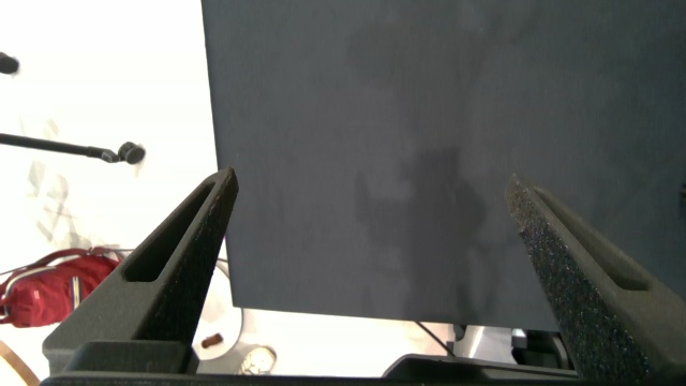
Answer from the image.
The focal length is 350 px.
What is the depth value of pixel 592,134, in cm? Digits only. 32.5
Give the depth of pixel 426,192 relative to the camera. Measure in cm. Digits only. 37.1
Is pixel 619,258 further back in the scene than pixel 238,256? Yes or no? No.
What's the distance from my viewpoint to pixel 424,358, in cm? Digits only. 42.6
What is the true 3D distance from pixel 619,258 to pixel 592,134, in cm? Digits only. 30.0
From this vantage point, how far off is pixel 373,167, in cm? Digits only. 38.1
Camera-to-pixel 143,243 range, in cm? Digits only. 8.5
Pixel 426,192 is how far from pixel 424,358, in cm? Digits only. 21.2
